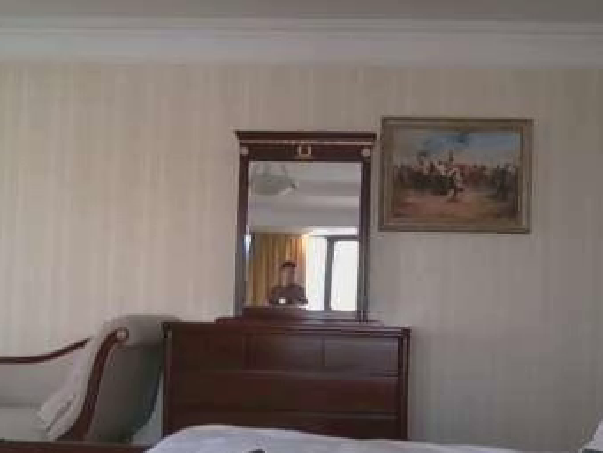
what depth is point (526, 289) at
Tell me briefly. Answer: Around 3.52m.
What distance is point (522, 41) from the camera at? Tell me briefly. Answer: About 3.68m.
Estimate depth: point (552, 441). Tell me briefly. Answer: 3.39m, roughly.
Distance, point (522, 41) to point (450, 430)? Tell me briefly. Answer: roughly 2.08m
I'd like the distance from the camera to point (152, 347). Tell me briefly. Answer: Around 3.35m.
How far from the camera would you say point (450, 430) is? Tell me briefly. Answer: 3.48m or so.
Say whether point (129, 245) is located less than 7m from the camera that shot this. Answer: yes
